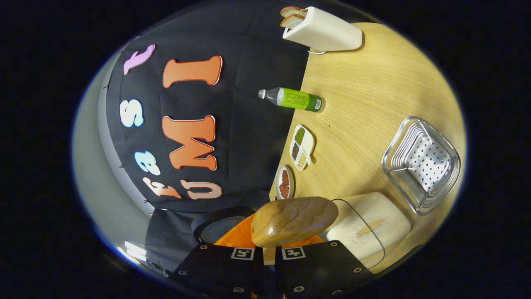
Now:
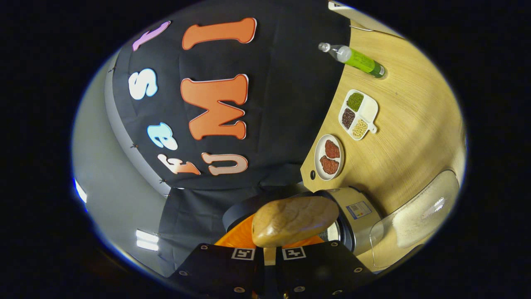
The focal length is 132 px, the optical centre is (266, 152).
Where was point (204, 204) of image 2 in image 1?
[185, 225]
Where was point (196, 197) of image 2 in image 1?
[178, 217]
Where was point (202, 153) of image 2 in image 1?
[181, 180]
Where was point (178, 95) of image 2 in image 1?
[160, 129]
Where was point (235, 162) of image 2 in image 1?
[210, 189]
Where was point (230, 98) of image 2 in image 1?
[201, 136]
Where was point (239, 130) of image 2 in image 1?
[211, 163]
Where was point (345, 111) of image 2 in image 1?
[294, 144]
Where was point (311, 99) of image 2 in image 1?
[268, 135]
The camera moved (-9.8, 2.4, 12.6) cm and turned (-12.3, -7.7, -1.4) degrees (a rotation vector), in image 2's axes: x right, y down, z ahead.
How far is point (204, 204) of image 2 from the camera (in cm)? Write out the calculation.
In image 1: (185, 225)
Lens distortion: too large to triangulate
Estimated depth ≈ 104.5 cm
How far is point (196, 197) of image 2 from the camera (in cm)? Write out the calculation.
In image 1: (178, 217)
Lens distortion: too large to triangulate
Estimated depth ≈ 108.3 cm
